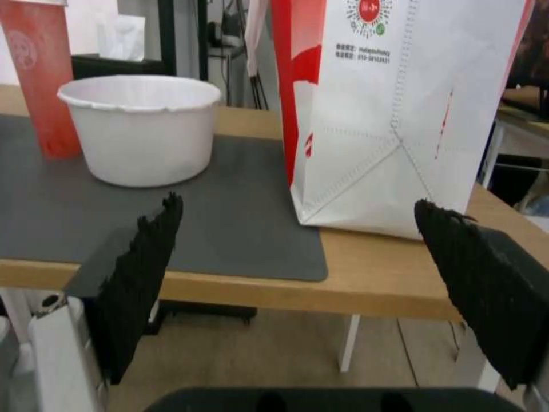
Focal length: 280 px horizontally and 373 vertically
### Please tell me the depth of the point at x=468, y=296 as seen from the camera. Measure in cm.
9.4 cm

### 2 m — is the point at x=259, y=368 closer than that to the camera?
yes

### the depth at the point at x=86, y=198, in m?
0.370 m

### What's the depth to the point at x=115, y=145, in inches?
14.5 in

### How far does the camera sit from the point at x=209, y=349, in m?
1.188 m

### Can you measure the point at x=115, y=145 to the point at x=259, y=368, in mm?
978 mm

